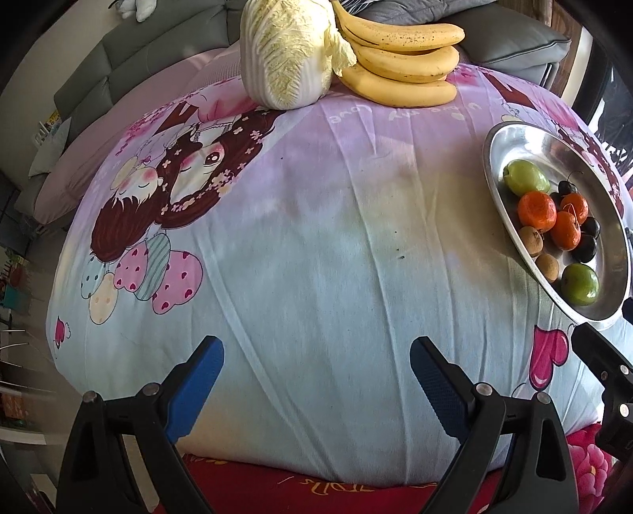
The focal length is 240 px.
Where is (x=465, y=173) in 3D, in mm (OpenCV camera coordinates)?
(141, -92, 183)

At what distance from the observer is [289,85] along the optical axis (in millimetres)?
207

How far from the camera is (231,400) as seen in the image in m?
0.153

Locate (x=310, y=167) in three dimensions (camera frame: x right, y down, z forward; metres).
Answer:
(-0.004, -0.099, 0.213)

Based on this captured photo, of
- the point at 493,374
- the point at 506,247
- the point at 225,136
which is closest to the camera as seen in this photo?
the point at 493,374

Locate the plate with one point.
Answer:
[526, 146]

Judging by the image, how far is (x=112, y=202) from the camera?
10.06 inches

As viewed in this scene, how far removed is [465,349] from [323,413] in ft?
0.344

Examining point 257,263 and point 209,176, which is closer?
point 257,263

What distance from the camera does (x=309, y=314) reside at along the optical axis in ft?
0.546

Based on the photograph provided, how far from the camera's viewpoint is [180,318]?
184mm

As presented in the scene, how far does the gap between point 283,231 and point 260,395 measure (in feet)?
0.420

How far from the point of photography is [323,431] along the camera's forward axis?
13.5 cm

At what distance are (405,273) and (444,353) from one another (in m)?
0.063

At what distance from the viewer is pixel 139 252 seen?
0.222 meters

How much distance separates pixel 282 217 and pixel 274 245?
2.7cm

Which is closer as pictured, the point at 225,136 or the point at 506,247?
the point at 506,247

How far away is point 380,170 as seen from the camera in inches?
7.84
